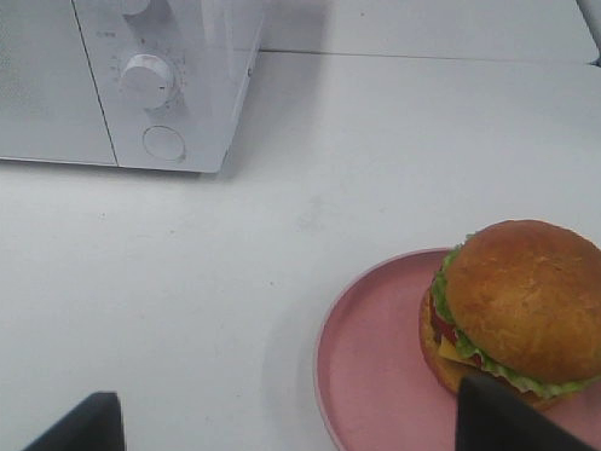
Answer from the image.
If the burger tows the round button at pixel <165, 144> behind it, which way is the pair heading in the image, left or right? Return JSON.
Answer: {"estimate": "right"}
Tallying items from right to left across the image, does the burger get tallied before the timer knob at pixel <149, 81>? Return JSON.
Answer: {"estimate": "yes"}
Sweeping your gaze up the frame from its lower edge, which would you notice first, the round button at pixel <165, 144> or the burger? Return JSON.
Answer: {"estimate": "the burger"}
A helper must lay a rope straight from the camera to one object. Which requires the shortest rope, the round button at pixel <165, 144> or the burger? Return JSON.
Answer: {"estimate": "the burger"}
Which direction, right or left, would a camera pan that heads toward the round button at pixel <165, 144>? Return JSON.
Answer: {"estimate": "left"}
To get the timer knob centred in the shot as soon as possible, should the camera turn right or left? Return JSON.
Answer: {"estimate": "left"}
